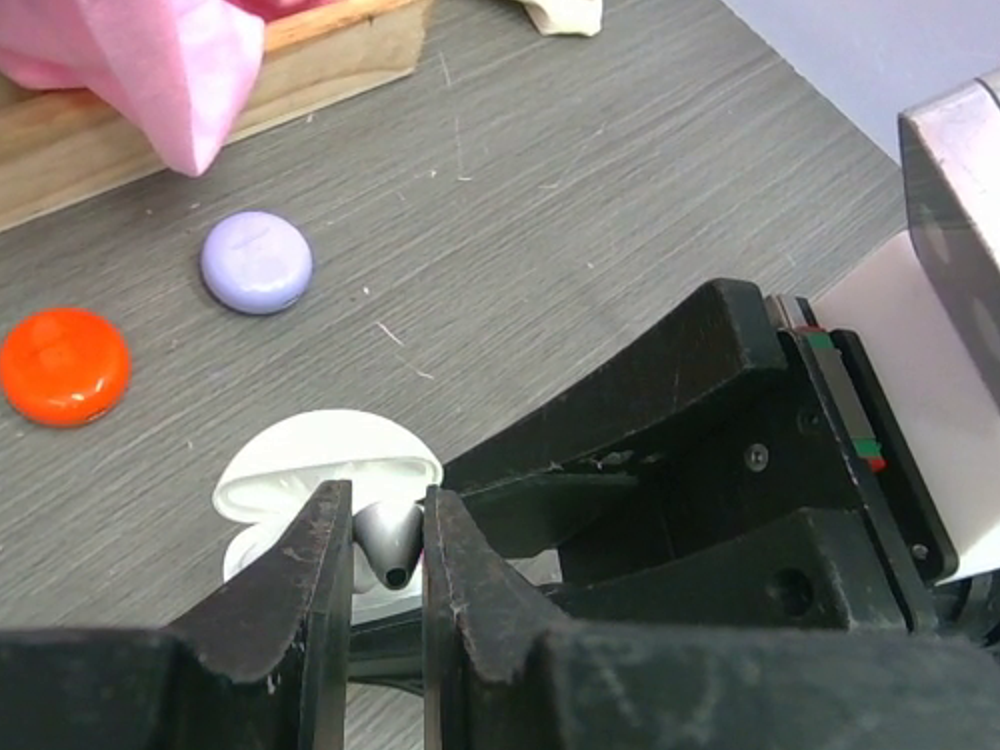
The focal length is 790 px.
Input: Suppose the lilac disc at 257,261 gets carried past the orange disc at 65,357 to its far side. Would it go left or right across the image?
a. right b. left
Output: b
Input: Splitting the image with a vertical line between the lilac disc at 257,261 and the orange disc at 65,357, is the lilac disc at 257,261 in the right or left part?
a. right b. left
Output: a
